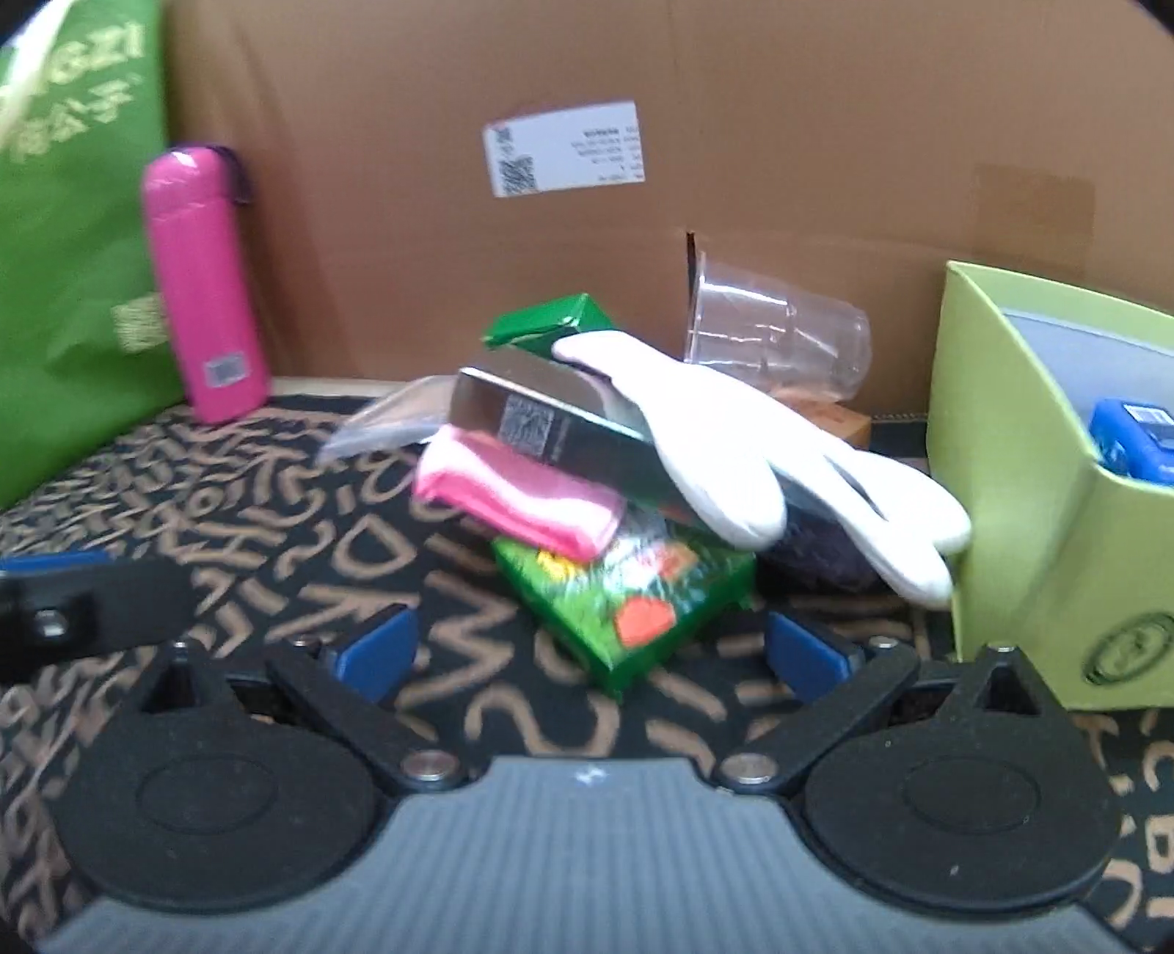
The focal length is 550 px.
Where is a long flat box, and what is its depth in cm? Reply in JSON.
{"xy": [558, 434], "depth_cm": 16.5}
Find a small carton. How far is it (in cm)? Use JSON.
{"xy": [551, 320], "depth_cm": 23.5}
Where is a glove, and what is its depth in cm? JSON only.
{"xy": [742, 441], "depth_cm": 14.9}
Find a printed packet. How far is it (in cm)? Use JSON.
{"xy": [632, 610], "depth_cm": 15.1}
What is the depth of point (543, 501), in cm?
17.1
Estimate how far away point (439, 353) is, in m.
0.330
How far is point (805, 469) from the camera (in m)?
0.149
